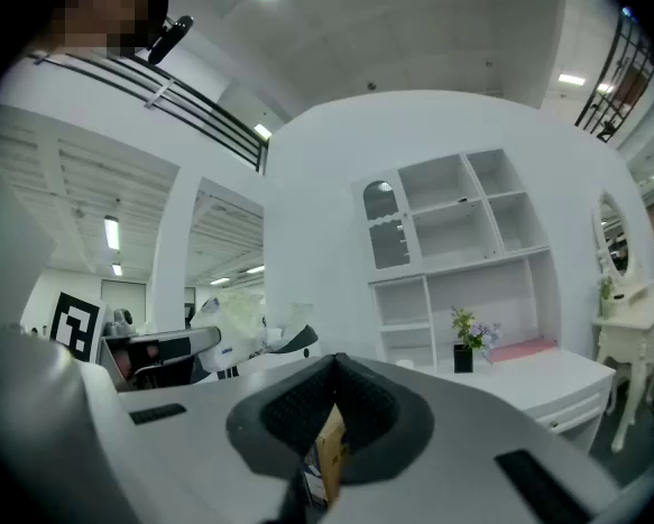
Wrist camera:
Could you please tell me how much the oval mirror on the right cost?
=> Sorry, the photo can't tell me its price.
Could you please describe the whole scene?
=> This is a wide, fisheye-style view of a bright, mostly white indoor space with a high ceiling and black railings on an upper level. A white desk with built-in shelving stands against the wall, with a white vanity and mirror to its right. Dark gripper jaws are in the foreground, and a black-and-white square marker is visible on the left.
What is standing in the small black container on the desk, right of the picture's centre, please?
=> A plant with green leaves and purplish flowers.
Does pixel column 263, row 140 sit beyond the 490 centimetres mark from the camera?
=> No
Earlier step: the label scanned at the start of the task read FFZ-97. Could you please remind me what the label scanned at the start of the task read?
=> It read FFZ-97.
